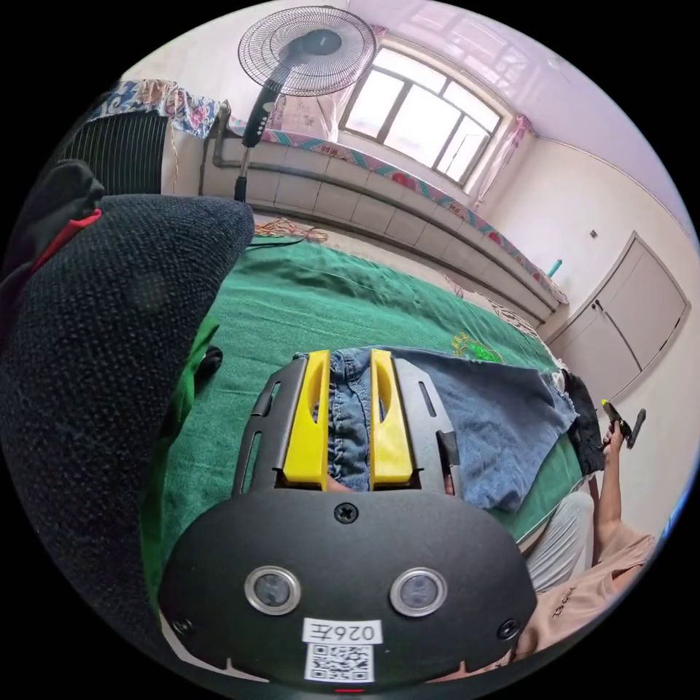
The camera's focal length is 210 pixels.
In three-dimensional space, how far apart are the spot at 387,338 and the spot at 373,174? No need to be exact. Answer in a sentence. Measured point to point, the spot at 387,338 and the spot at 373,174 are 1.38m apart.
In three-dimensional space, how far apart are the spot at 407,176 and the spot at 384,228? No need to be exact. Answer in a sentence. Measured point to point, the spot at 407,176 and the spot at 384,228 are 0.46m apart.
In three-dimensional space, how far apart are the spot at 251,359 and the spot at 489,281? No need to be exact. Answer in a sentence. Measured point to point, the spot at 251,359 and the spot at 489,281 are 2.49m apart.
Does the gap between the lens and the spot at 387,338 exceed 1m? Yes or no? No.
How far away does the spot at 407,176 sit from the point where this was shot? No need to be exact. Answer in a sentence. The spot at 407,176 appears at a camera distance of 1.13m.
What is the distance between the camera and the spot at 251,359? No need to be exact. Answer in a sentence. The spot at 251,359 lies at roughly 0.37m from the camera.
